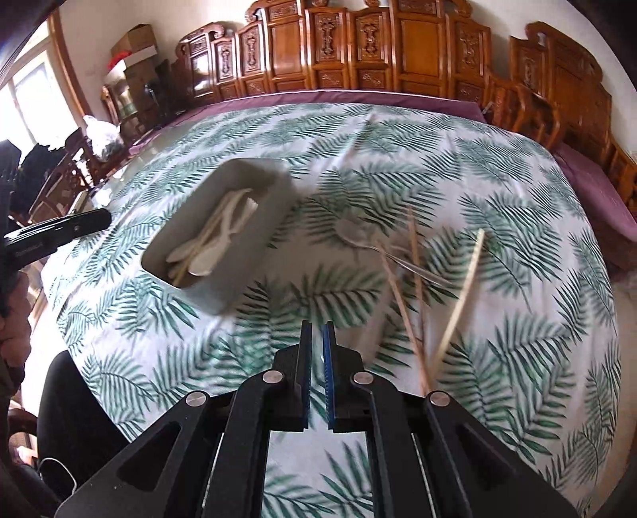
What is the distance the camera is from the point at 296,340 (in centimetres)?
21.7

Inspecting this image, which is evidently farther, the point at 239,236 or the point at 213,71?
the point at 213,71

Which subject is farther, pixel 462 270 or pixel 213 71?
pixel 213 71

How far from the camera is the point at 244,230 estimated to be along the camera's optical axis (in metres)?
0.238

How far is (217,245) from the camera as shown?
0.915 feet

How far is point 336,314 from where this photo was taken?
0.226 metres

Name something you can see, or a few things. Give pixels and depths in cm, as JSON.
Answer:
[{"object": "metal spoon", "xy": [354, 235], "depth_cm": 27.5}, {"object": "grey rectangular tray", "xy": [262, 222], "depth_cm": 26.6}]

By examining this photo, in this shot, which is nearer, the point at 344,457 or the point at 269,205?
the point at 344,457

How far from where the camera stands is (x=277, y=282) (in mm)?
255

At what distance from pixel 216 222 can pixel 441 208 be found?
0.997 ft

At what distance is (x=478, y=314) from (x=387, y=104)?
92.2 cm

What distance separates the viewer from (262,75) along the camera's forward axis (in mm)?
1087

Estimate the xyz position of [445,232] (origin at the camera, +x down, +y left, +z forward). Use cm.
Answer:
(-4.4, -15.3, 26.1)

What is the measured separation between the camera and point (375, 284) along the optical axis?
237mm

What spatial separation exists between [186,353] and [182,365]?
0.047 ft

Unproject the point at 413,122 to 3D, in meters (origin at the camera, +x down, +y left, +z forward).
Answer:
(-0.324, -0.212, 0.443)

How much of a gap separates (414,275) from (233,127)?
24.03 inches

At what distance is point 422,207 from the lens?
0.290 metres
